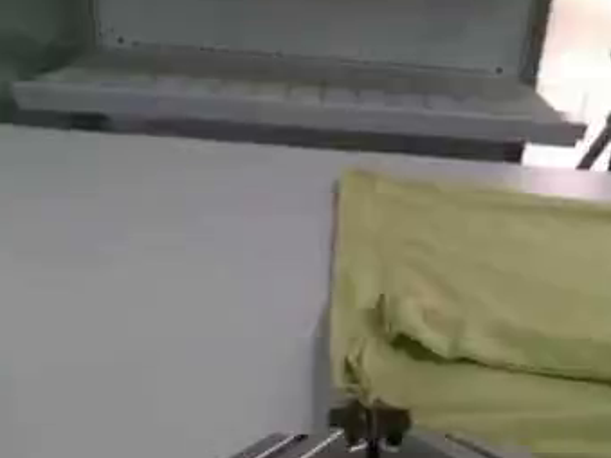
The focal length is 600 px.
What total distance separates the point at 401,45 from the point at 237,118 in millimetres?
471

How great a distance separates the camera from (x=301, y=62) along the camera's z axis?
4.003 ft

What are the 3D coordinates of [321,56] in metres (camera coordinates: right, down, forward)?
(0.035, -0.353, 1.255)

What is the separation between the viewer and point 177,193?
41.3 cm

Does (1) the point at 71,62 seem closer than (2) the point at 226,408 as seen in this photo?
No

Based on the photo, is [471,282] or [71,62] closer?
[471,282]

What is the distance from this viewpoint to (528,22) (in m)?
1.21

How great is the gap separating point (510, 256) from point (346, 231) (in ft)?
0.33

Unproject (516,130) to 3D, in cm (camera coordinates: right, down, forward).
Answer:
(33.4, -15.4, 93.8)

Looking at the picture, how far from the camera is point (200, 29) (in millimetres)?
1244

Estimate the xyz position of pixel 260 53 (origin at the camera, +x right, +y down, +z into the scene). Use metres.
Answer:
(-0.091, -0.358, 1.255)

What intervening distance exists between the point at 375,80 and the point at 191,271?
34.92 inches

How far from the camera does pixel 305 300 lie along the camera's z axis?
0.967 ft

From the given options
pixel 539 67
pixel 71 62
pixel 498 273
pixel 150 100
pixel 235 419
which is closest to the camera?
pixel 235 419

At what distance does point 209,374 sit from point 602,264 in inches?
9.74

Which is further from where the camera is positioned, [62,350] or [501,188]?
[501,188]

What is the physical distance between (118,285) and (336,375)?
4.92 inches

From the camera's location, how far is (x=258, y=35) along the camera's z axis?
1246mm

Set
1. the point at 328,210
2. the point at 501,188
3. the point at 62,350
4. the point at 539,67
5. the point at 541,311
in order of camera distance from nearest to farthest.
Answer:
the point at 62,350 < the point at 541,311 < the point at 328,210 < the point at 501,188 < the point at 539,67

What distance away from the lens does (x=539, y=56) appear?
1.22 metres

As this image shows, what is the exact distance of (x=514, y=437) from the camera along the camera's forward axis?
0.700 feet

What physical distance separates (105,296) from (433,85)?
0.95 m

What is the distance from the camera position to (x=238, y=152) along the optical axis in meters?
0.50
